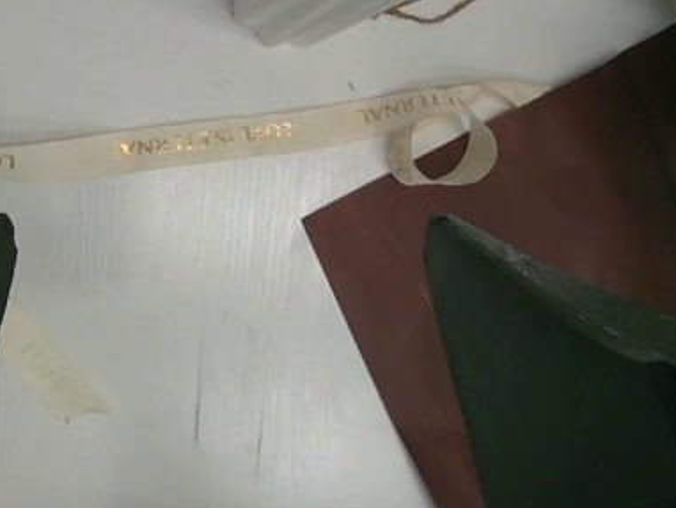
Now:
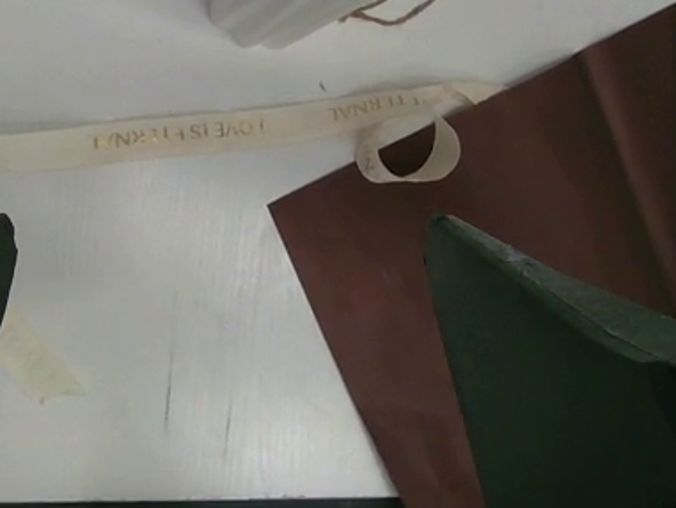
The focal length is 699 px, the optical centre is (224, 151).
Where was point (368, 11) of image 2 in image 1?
[404, 8]
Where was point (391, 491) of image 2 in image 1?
[429, 504]
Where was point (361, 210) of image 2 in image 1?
[394, 214]
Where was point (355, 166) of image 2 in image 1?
[390, 173]
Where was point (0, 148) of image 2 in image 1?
[18, 159]
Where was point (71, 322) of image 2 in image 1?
[96, 338]
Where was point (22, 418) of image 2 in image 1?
[46, 438]
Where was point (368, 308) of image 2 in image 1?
[402, 316]
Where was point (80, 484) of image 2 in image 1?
[108, 504]
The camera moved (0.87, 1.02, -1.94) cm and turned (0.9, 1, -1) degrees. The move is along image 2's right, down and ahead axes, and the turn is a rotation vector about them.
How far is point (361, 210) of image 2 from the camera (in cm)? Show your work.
Match in image 1: (394, 214)
Lens distortion: small
Without the rotation = (394, 214) rotated by (-0.9, -1, 1) degrees = (380, 228)
Parallax in x = 380 - 361 = 19 px
Pixels from centre = 380 - 224 = 156 px
Depth = (focal length · move right - pixels from centre · move ahead) / parallax = (699 · 0.87 - 156 · (-1.94)) / 19 = (608.13 - (-302.64)) / 19 = 910.77 / 19 = 47.9 cm
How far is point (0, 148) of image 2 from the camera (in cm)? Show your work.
Match in image 1: (18, 159)
Lens distortion: small
Without the rotation = (18, 159) rotated by (-0.9, -1, 1) degrees = (4, 166)
Parallax in y = 166 - 148 = 18 px
Pixels from centre = 166 - 151 = 15 px
Depth = (focal length · move down - pixels from centre · move ahead) / parallax = (699 · 1.02 - 15 · (-1.94)) / 18 = (712.98 - (-29.1)) / 18 = 742.08 / 18 = 41.2 cm
